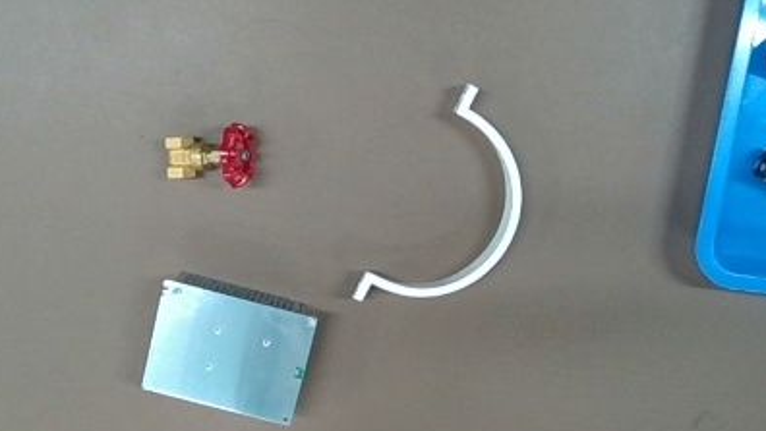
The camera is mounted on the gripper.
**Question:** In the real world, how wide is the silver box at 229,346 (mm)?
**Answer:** 128 mm

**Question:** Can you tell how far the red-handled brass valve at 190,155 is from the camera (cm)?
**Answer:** 61.2 cm

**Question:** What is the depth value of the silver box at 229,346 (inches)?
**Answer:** 24.4 in

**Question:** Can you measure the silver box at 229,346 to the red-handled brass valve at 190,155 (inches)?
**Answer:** 6.3 in

